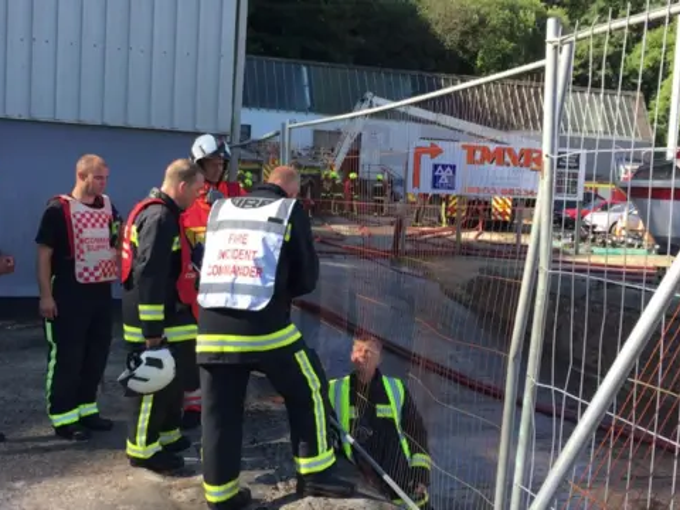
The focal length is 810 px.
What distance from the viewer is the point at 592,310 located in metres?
7.68

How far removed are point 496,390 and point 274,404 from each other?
2000 mm

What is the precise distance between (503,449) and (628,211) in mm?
1087

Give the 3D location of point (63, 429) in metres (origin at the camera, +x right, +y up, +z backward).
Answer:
(-1.76, -1.11, -5.12)

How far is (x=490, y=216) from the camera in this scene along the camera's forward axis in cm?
389

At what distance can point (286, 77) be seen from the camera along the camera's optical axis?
121ft

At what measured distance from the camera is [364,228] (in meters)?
5.58

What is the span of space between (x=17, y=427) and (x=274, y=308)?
2543 mm

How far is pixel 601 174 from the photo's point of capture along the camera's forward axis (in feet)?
10.1

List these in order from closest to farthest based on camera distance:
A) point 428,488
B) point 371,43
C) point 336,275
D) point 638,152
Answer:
1. point 638,152
2. point 428,488
3. point 336,275
4. point 371,43

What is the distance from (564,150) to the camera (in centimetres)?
308

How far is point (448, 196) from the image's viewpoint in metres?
4.26

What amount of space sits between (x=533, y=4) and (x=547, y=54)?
151 ft

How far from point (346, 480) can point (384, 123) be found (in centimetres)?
235

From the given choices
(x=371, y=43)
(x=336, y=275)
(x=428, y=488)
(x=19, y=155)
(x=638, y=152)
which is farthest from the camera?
(x=371, y=43)

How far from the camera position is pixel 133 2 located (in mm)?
8850

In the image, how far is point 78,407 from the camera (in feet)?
17.3

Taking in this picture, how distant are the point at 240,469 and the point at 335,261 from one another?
2.59 meters

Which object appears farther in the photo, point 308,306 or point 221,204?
point 308,306

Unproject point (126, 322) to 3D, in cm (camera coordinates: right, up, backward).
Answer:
(-122, -39, -462)

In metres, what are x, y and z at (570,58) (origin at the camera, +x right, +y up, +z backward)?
(0.82, 0.70, -2.95)

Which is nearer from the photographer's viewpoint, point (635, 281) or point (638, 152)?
point (638, 152)

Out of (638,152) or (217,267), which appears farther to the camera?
(217,267)
